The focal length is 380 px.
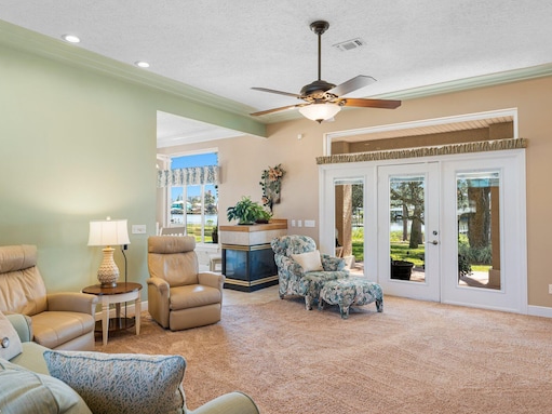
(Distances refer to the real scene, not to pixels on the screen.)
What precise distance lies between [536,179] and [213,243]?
6198 mm

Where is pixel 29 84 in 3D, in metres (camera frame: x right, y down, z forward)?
(-2.55, -1.26, 3.91)

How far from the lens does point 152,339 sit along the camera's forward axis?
3.85 meters

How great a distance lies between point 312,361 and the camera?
131 inches

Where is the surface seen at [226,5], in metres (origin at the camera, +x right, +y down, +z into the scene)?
(-0.41, -1.67, 3.16)

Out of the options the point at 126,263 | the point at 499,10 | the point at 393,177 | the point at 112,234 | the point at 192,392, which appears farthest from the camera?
the point at 393,177

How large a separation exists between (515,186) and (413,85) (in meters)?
1.85

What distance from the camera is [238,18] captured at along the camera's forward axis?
3380 mm

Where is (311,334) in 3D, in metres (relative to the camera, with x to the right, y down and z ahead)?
(0.37, 1.34, 4.05)

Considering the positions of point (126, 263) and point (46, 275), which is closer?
point (46, 275)

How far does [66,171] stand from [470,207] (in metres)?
5.10

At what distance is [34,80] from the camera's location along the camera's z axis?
394 cm

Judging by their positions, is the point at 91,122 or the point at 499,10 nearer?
the point at 499,10

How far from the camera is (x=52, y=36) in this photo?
3.67 m

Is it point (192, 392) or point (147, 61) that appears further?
point (147, 61)

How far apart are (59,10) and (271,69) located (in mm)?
2264

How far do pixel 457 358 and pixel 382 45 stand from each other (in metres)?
3.09

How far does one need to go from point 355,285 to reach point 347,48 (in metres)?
2.74

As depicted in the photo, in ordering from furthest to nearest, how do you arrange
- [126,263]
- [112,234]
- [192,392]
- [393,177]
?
[393,177] > [126,263] > [112,234] > [192,392]

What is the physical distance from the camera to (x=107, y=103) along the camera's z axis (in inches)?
182

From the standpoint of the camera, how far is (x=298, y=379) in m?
2.98

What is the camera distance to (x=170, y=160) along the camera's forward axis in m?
9.40

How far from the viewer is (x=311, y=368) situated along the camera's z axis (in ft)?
10.5
